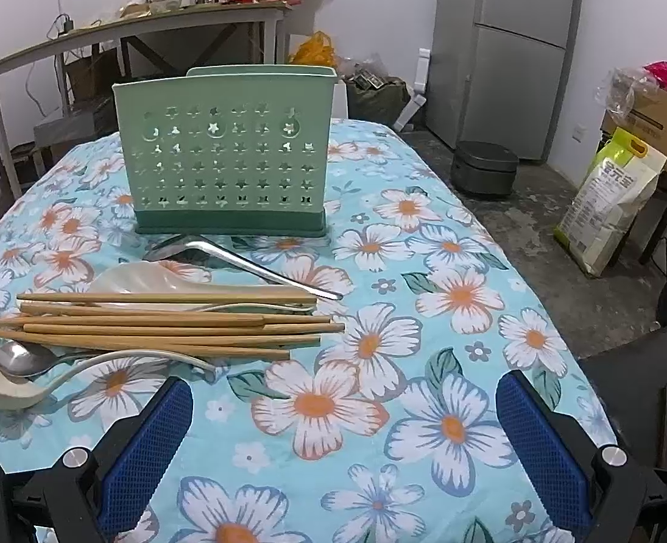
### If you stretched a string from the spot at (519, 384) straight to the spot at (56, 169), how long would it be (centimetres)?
64.5 cm.

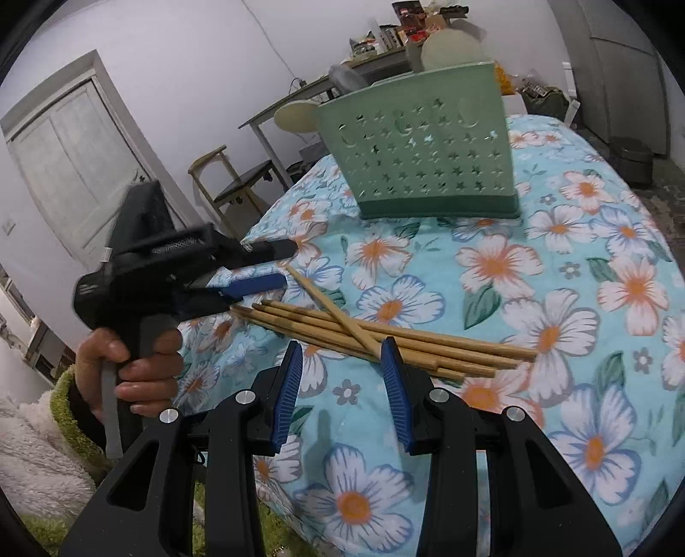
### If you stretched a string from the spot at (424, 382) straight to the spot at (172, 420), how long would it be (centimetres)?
8.7 cm.

